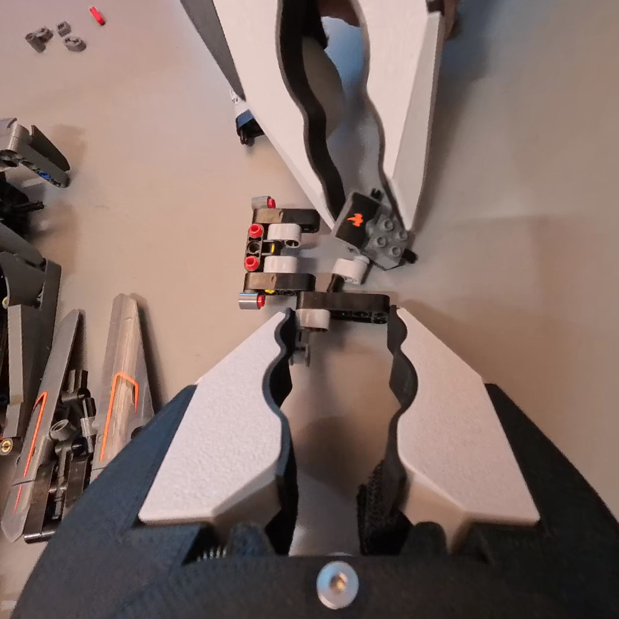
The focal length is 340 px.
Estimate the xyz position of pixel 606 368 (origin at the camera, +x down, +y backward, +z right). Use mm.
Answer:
(24, -122, 118)

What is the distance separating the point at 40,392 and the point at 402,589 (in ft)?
0.634

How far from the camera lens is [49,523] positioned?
0.451 ft

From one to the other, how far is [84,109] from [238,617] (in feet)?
0.988

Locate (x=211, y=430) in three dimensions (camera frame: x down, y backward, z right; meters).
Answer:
(0.029, -0.078, -0.022)

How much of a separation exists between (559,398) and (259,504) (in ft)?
0.404

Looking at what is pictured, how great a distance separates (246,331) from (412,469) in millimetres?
118

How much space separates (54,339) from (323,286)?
0.147m

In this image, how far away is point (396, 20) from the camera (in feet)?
0.356

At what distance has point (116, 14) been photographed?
0.279 m

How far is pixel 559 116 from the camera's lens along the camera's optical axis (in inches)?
6.50

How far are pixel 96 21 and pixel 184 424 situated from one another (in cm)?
32.0

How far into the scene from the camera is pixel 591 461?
11.2 centimetres

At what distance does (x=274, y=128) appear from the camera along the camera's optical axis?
14.1 centimetres

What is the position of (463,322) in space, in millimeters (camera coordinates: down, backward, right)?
(7, -143, 68)

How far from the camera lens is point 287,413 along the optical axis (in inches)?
5.88

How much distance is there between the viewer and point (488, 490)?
2.33 inches

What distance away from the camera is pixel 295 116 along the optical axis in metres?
0.135
